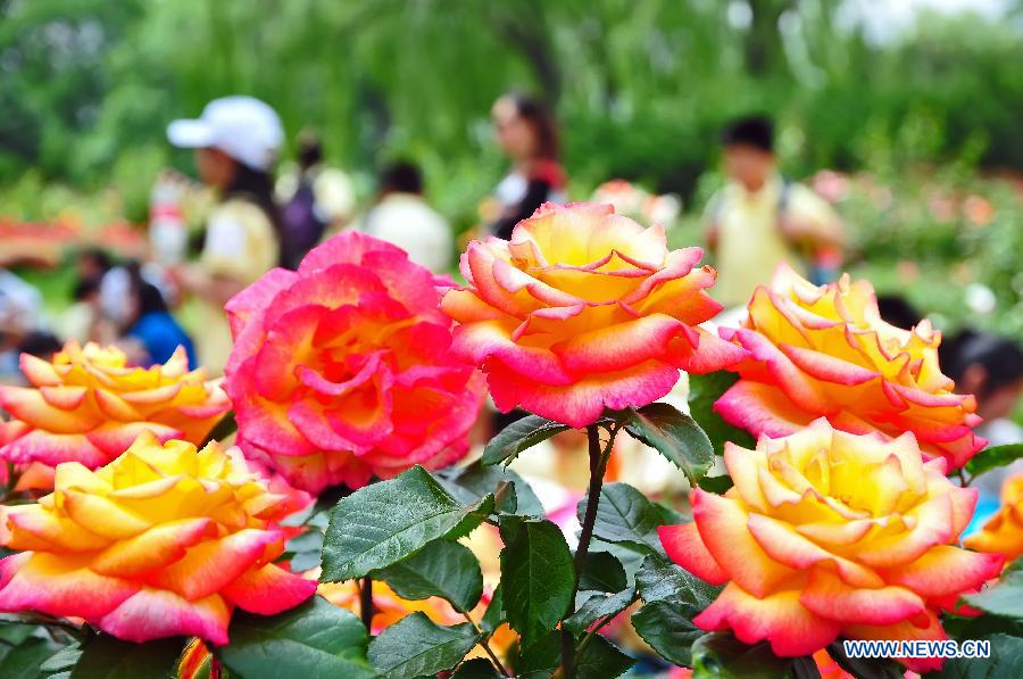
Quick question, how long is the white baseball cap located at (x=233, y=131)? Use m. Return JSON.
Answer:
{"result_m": 0.25}
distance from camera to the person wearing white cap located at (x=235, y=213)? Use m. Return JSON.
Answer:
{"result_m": 3.70}
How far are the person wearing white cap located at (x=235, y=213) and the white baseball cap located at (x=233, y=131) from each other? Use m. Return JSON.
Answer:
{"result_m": 0.18}
